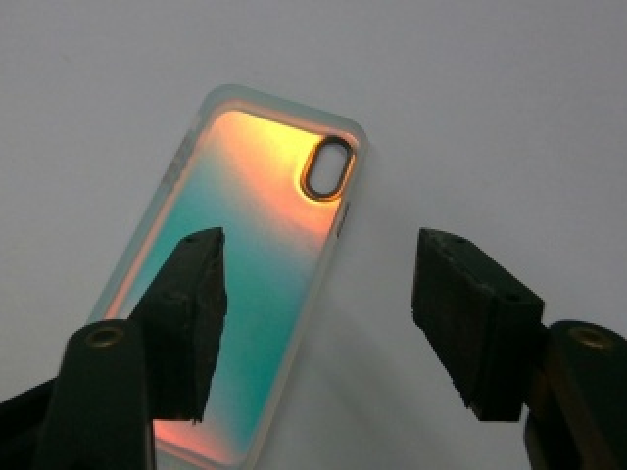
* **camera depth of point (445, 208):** 0.183 meters
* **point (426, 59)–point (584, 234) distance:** 0.105 meters
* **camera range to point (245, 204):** 0.176 meters
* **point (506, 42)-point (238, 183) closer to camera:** point (238, 183)
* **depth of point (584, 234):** 0.185 meters
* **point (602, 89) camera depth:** 0.210 meters
